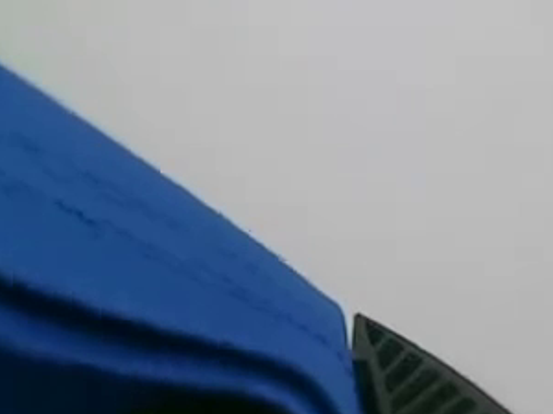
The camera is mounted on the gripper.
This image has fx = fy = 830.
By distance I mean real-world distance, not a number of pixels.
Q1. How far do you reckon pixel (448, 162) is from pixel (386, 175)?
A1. 0.020 meters

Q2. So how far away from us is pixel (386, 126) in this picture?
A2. 0.250 meters

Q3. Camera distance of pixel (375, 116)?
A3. 0.250 meters

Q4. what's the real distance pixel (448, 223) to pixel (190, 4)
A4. 0.104 meters

